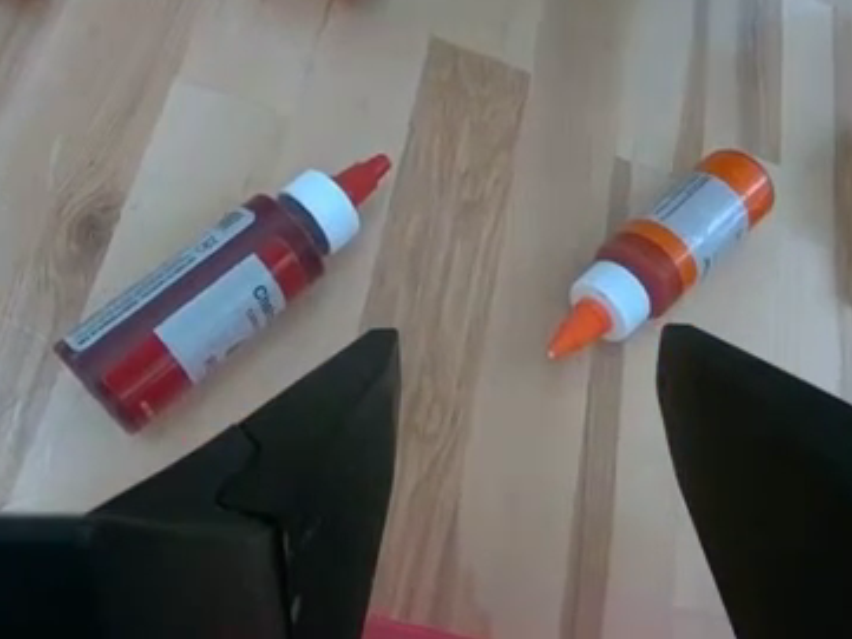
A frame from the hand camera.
the small orange-capped bottle at x=662, y=251 sideways correction (centimeters)	right: 6.1
the red sauce bottle at x=194, y=310 sideways correction (centimeters)	left: 9.0
